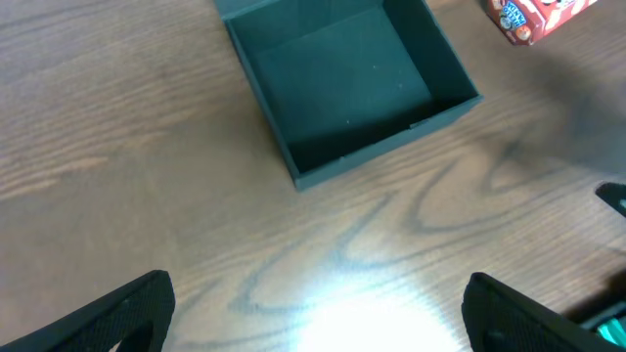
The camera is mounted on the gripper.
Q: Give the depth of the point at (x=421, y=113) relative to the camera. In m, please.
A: 0.385 meters.
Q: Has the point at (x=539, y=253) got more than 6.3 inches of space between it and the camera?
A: Yes.
